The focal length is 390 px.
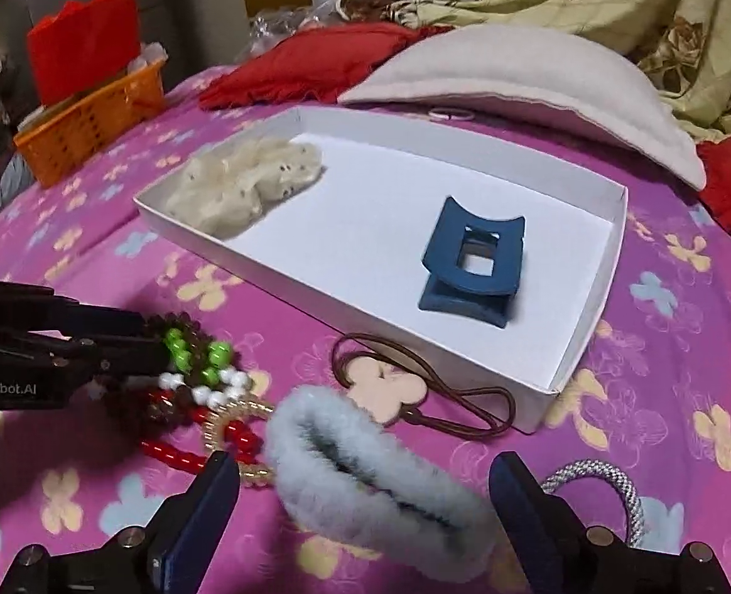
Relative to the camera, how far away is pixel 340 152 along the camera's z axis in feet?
1.16

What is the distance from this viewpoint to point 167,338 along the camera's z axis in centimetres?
18.7

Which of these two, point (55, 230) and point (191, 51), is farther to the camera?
point (191, 51)

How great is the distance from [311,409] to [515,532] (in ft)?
0.23

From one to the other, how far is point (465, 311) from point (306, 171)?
0.599 ft

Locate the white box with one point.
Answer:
[587,313]

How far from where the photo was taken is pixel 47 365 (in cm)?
10.1

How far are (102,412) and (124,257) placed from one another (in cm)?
15.5

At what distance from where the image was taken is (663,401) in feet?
0.48

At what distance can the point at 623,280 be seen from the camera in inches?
8.24

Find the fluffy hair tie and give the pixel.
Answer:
(373, 476)

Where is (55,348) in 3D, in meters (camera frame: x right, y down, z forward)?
(-0.122, 0.015, 0.116)

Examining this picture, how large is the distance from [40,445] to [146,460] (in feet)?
0.30

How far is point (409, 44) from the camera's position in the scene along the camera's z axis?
1.493 feet

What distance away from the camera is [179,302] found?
0.23 metres

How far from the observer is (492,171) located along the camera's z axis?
0.30 meters

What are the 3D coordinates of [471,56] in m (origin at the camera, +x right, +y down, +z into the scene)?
(0.119, -0.279, 0.369)

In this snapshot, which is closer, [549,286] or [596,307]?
[596,307]

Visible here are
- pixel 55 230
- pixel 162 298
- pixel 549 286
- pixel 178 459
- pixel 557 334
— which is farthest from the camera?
pixel 55 230
